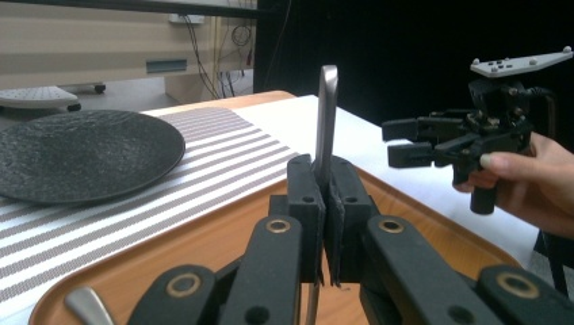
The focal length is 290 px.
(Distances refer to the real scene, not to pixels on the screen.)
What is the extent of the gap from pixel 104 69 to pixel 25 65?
0.270 m

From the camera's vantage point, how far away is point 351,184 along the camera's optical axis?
8.9 centimetres

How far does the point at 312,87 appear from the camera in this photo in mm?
1710

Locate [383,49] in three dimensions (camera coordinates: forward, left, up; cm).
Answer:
(126.4, -41.4, 48.5)

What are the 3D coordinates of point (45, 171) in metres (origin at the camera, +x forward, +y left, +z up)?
(0.315, 0.263, -0.010)

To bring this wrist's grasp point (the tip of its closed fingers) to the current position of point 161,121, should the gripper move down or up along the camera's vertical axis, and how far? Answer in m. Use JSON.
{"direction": "up", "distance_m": 0.067}

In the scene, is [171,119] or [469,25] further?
[469,25]

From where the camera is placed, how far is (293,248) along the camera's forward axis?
0.064 metres

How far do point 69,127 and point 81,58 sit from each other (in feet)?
3.577

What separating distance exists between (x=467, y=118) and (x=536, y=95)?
5.9 centimetres

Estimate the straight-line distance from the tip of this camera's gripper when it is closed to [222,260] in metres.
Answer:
0.187

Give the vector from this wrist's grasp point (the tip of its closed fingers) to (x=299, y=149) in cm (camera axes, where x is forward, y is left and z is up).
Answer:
(36.5, -1.0, 2.7)

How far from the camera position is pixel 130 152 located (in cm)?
37.6

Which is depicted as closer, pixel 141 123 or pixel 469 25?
pixel 141 123

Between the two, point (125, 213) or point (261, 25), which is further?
point (261, 25)

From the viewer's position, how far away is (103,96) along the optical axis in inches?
73.95

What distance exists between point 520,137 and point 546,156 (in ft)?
0.085

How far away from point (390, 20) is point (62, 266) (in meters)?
1.338

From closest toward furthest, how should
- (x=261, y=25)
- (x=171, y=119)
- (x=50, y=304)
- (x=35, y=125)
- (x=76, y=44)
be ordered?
(x=50, y=304) < (x=35, y=125) < (x=171, y=119) < (x=76, y=44) < (x=261, y=25)

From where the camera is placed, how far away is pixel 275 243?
0.066 m

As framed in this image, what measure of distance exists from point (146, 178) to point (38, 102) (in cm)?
166.5

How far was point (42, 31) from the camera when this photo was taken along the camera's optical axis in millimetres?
1097

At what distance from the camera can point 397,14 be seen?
46.93 inches

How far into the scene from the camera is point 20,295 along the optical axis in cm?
21.5

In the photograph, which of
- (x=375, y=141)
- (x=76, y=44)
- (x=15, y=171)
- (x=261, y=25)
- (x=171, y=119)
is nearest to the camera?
(x=15, y=171)

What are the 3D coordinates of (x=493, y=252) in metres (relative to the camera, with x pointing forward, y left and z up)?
(0.327, -0.230, -0.102)

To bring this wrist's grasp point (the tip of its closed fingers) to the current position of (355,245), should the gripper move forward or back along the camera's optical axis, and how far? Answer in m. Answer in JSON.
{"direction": "back", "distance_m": 0.032}
